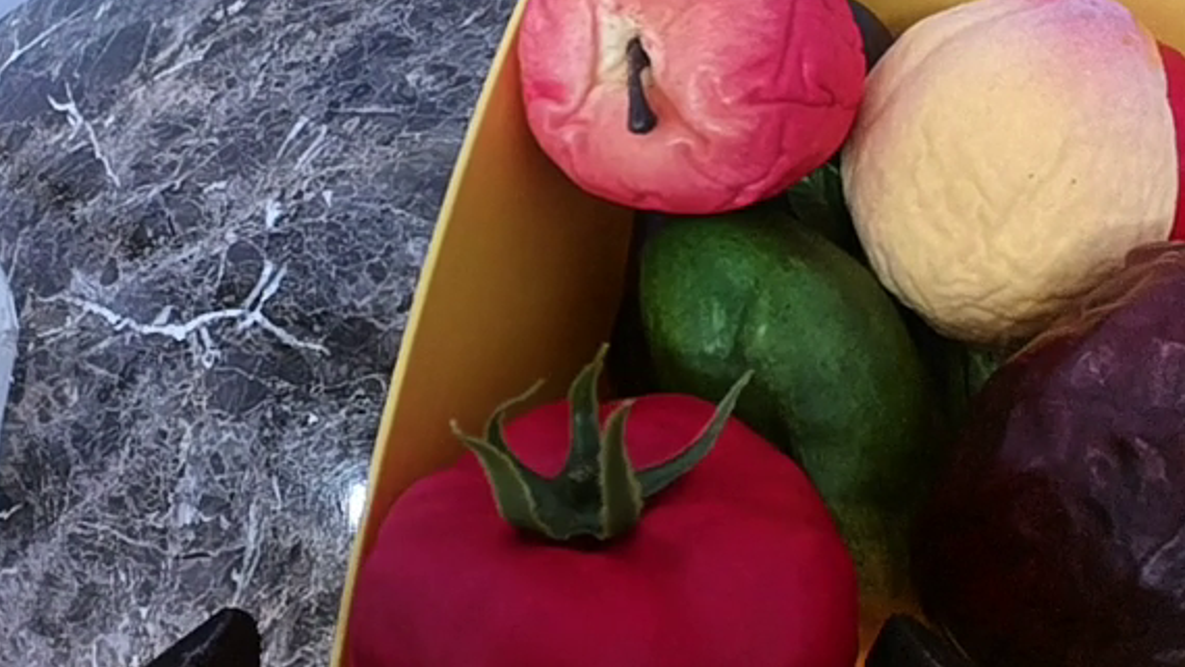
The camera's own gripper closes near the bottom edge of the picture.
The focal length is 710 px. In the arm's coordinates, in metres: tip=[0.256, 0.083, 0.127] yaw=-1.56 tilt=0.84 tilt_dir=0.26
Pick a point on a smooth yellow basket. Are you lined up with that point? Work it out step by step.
Smooth yellow basket: pixel (514, 306)
Where the gripper would land if lowered straight down: (565, 664)
Gap right in the picture ≈ -0.017 m
Gap up in the picture ≈ 0.064 m
Picture right, in the arm's axes = (cos(yaw), sin(yaw)) = (cos(-1.56), sin(-1.56)) = (0.011, -1.000)
Picture up, in the arm's axes = (-sin(yaw), cos(yaw)) = (1.000, 0.011)
Move = gap right × picture right + gap up × picture up = -0.017 × (0.011, -1.000) + 0.064 × (1.000, 0.011) = (0.064, 0.018) m
New position = tip + move = (0.256, 0.083) + (0.064, 0.018) = (0.320, 0.101) m
Length of the move = √(0.064² + 0.018²) = 0.066 m
Lined up (within 0.02 m)? 0.066 ≥ 0.02, so no
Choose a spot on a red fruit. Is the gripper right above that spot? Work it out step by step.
Red fruit: pixel (574, 653)
Where the gripper would land if lowered straight down: (565, 664)
Gap right in the picture ≈ 0.006 m
Gap up in the picture ≈ 0.004 m
Picture right, in the arm's axes = (cos(yaw), sin(yaw)) = (cos(-1.56), sin(-1.56)) = (0.011, -1.000)
Picture up, in the arm's axes = (-sin(yaw), cos(yaw)) = (1.000, 0.011)
Move = gap right × picture right + gap up × picture up = 0.006 × (0.011, -1.000) + 0.004 × (1.000, 0.011) = (0.004, -0.006) m
New position = tip + move = (0.256, 0.083) + (0.004, -0.006) = (0.260, 0.077) m
Length of the move = √(0.004² + (-0.006)²) = 0.007 m
Lined up (within 0.02 m)? 0.007 < 0.02, so yes
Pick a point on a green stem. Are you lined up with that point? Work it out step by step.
Green stem: pixel (597, 497)
Where the gripper would land if lowered straight down: (565, 664)
Gap right in the picture ≈ 0.006 m
Gap up in the picture ≈ 0.024 m
Picture right, in the arm's axes = (cos(yaw), sin(yaw)) = (cos(-1.56), sin(-1.56)) = (0.011, -1.000)
Picture up, in the arm's axes = (-sin(yaw), cos(yaw)) = (1.000, 0.011)
Move = gap right × picture right + gap up × picture up = 0.006 × (0.011, -1.000) + 0.024 × (1.000, 0.011) = (0.024, -0.006) m
New position = tip + move = (0.256, 0.083) + (0.024, -0.006) = (0.280, 0.077) m
Length of the move = √(0.024² + (-0.006)²) = 0.025 m
Lined up (within 0.02 m)? 0.025 ≥ 0.02, so no
